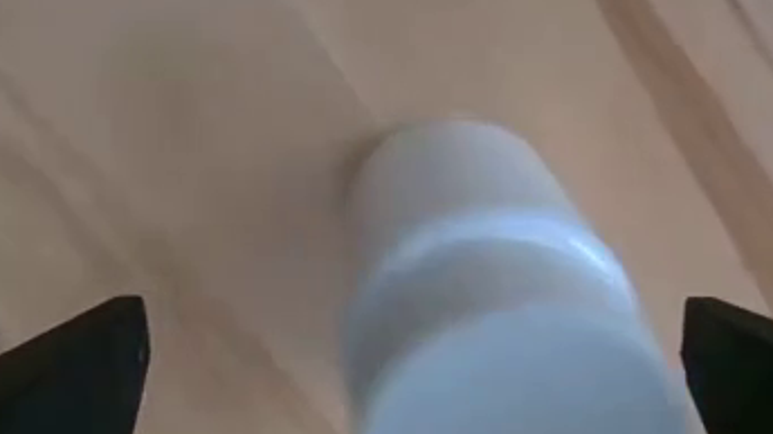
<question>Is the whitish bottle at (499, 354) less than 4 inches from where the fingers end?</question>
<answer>yep</answer>
